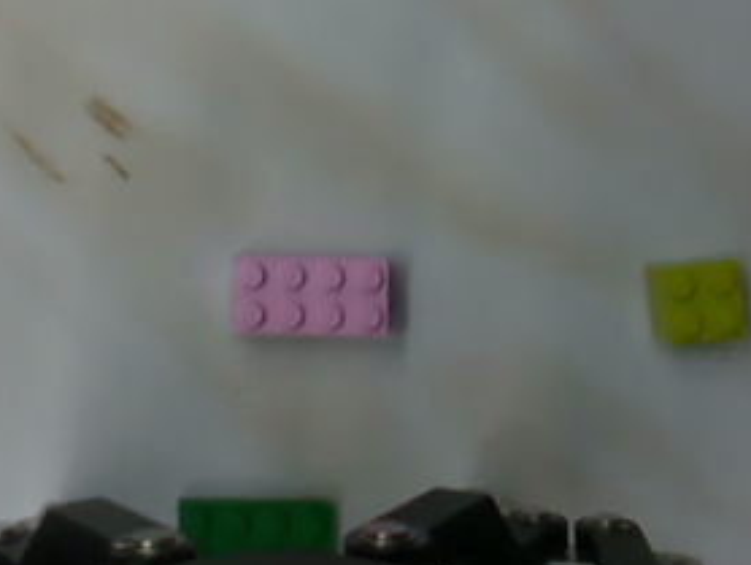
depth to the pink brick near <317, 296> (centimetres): 25
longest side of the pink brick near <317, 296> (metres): 0.03
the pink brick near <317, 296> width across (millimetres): 16
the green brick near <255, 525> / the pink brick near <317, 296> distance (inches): 2
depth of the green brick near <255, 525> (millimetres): 253
